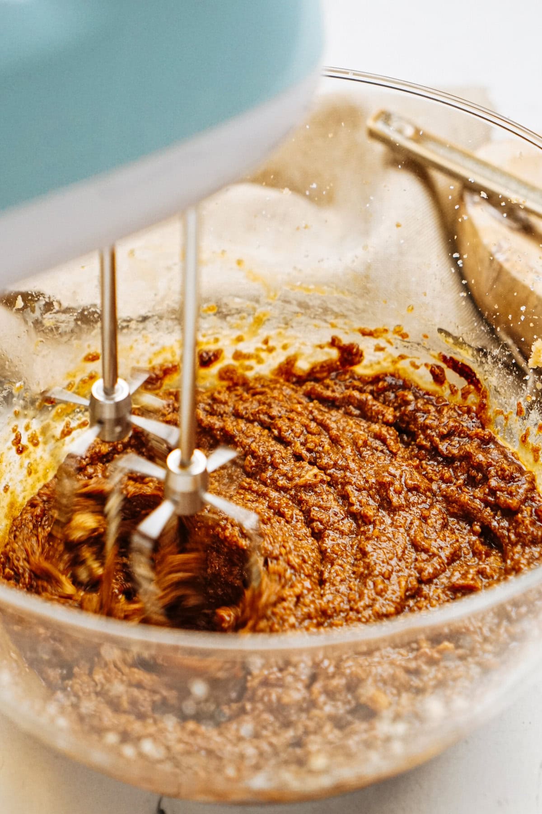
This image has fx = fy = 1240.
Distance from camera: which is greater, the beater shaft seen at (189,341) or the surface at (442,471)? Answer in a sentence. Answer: Between the beater shaft seen at (189,341) and the surface at (442,471), the more distant from the lens is the surface at (442,471).
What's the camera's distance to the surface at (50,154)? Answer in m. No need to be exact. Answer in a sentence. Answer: The surface at (50,154) appears at a camera distance of 0.31m.
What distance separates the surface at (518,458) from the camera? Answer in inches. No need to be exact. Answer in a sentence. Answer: The depth of the surface at (518,458) is 22in.
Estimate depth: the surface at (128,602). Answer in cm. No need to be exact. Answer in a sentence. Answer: Looking through the camera, the surface at (128,602) is about 53cm away.
